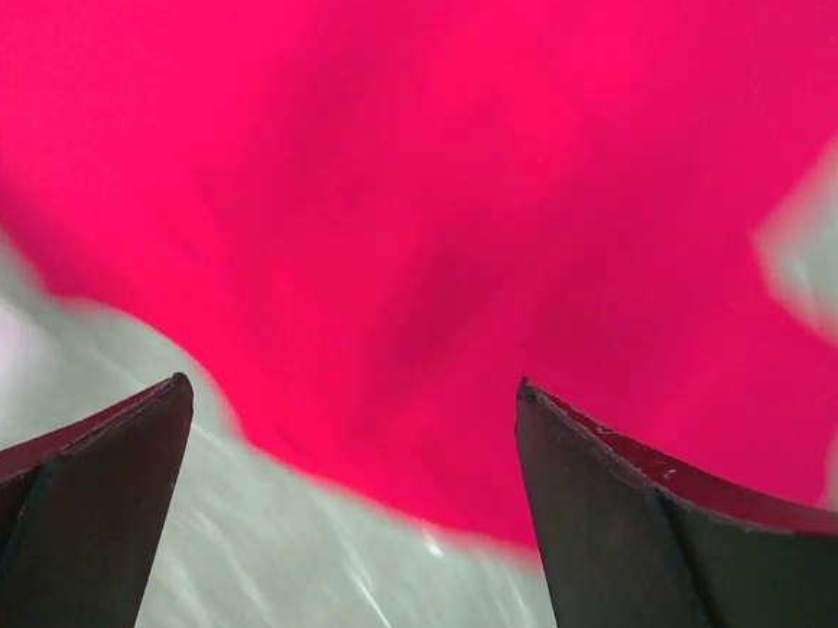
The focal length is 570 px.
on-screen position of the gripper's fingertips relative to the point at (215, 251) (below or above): below
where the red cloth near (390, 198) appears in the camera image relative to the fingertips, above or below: above
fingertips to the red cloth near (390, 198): 0.196 metres
